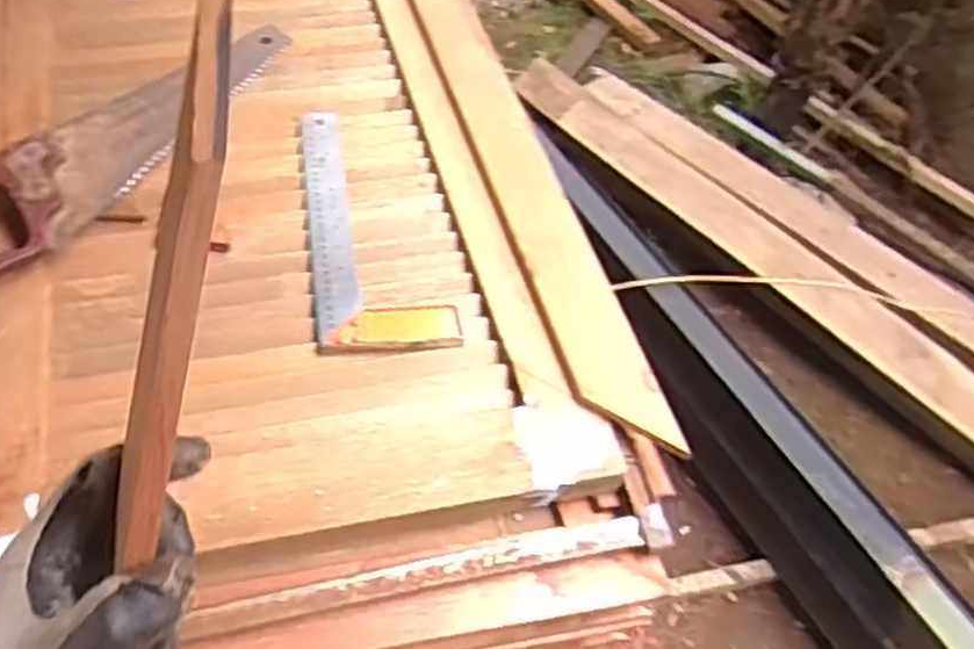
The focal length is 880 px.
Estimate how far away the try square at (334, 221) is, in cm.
83.6
